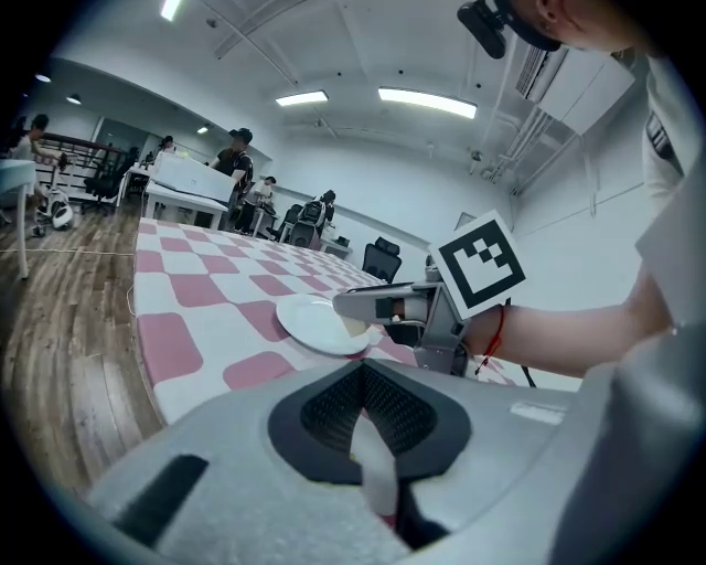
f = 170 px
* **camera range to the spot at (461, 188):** 8.1 ft
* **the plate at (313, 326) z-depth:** 0.8 ft
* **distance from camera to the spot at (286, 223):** 9.1 ft
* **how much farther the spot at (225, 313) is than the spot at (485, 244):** 0.2 ft
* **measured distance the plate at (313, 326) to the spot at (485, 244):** 0.7 ft
